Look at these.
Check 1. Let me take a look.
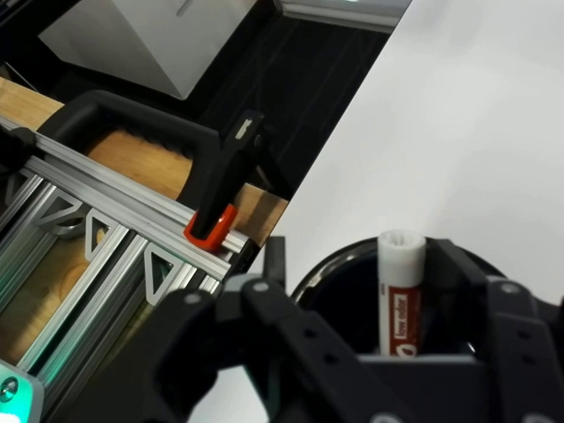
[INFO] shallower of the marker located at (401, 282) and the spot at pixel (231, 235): the marker located at (401, 282)
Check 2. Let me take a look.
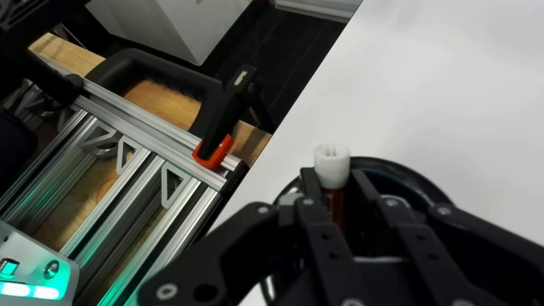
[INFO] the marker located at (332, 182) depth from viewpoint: 0.17 metres
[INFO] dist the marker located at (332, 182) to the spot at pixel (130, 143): 0.27 metres
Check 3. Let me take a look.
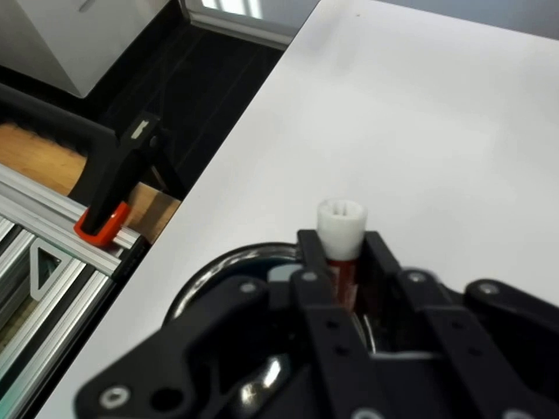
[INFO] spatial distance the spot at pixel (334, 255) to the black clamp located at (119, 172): 0.20 metres
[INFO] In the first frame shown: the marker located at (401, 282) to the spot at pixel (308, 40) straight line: 1.52 metres
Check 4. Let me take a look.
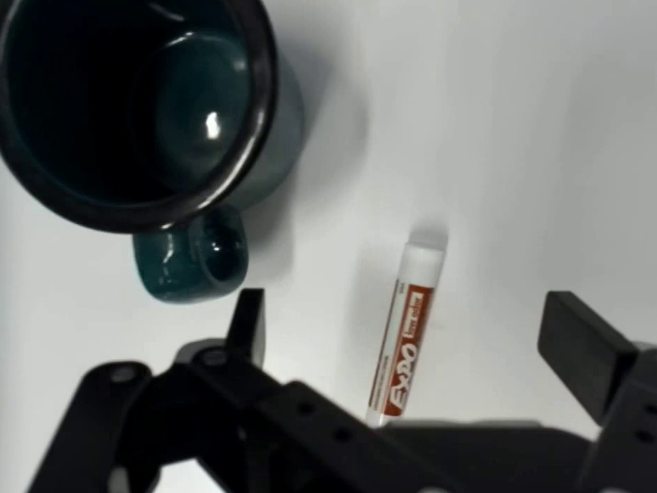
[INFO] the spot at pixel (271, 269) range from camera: 0.26 metres
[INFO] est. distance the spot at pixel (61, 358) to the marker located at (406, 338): 0.19 metres
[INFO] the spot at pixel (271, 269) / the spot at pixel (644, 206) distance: 0.18 metres
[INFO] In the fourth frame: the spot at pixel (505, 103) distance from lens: 0.24 metres
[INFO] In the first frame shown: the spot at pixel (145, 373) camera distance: 0.09 metres
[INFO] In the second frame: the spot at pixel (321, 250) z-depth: 0.09 metres
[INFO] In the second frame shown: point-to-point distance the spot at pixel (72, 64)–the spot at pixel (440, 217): 0.58 metres
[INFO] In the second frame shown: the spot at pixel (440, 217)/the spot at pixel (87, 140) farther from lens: the spot at pixel (87, 140)
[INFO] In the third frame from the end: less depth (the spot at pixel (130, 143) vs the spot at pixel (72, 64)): the spot at pixel (130, 143)
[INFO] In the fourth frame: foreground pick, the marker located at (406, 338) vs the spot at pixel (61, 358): the marker located at (406, 338)
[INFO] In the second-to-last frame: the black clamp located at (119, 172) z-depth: 0.31 metres
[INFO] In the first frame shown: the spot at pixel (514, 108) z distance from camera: 0.31 metres
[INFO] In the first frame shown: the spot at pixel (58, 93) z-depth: 1.75 metres
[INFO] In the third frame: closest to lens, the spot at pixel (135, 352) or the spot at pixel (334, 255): the spot at pixel (135, 352)
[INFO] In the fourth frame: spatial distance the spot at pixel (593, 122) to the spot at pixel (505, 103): 0.04 metres
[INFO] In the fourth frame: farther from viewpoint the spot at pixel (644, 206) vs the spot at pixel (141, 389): the spot at pixel (644, 206)
